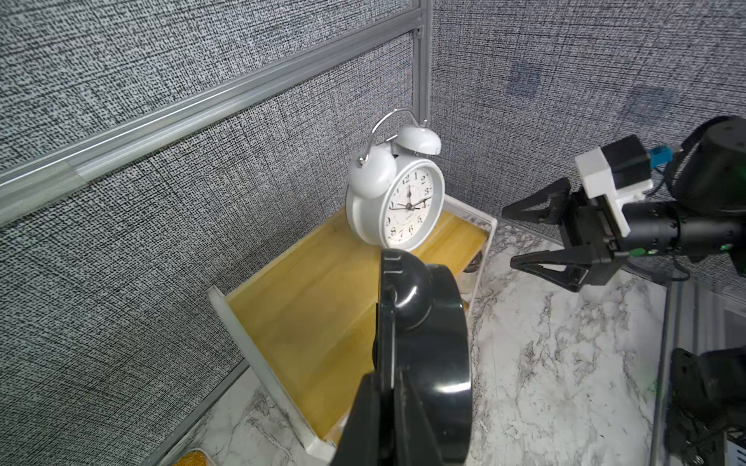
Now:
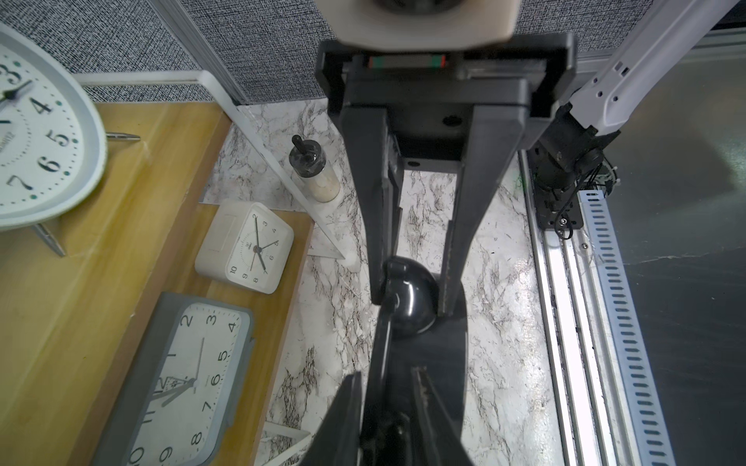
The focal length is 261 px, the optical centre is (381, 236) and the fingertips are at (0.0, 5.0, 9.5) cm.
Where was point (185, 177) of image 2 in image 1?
[461, 260]
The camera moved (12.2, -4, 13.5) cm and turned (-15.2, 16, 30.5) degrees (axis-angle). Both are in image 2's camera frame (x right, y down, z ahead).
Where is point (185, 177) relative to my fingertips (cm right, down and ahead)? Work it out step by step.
Same point in image 1: (461, 260)
Lens distortion: small
With the camera's turn undone = (461, 260) rotated by (15.2, -16, -30.5) degrees = (373, 169)
Disparity in x = 373 - 185 = 188 px
Pixels from centre = 373 - 381 = -8 px
Depth = (focal length × move right - pixels from centre × move ahead) / disparity = (261 × 12.2 - (-8) × 13.5) / 188 = (3184.2 - (-108)) / 188 = 3292.2 / 188 = 17.5 cm
Right of the camera ≈ -13.3 cm
Down from the camera ≈ -3.7 cm
Offset = (right, down, depth) - fingertips = (-13.3, -3.7, 17.5) - (0.0, 5.0, 9.5) = (-13.3, -8.7, 8.0) cm
Would closing now pinch that exact spot? no
